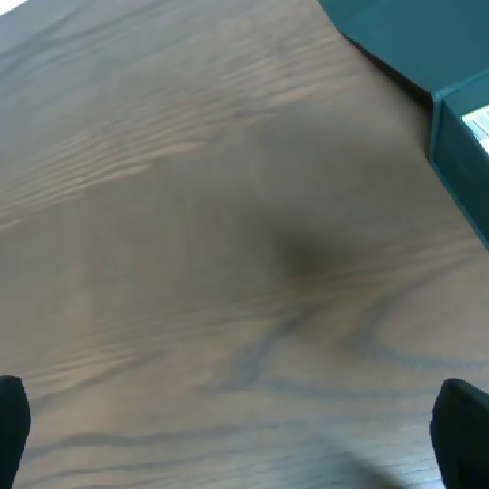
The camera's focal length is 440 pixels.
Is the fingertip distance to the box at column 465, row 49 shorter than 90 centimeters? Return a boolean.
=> true
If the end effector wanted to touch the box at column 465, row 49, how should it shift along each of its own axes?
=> right by 19.7 centimeters / up by 5.8 centimeters / forward by 32.7 centimeters
